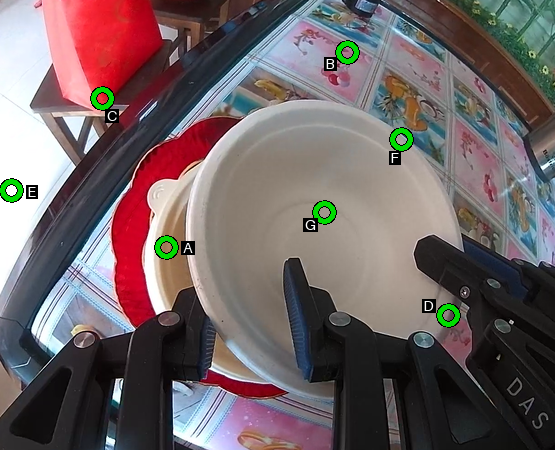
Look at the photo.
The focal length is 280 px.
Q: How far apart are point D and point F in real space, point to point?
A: Roughly 3.6 in.
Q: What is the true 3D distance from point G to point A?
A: Roughly 3.5 in.
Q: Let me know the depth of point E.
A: Roughly 30.1 in.
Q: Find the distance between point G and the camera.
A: Roughly 6.1 in.
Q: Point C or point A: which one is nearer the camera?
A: Point A.
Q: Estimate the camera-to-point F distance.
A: Roughly 5.3 in.
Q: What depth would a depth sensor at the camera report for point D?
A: Roughly 4.4 in.
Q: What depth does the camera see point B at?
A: Roughly 13.4 in.
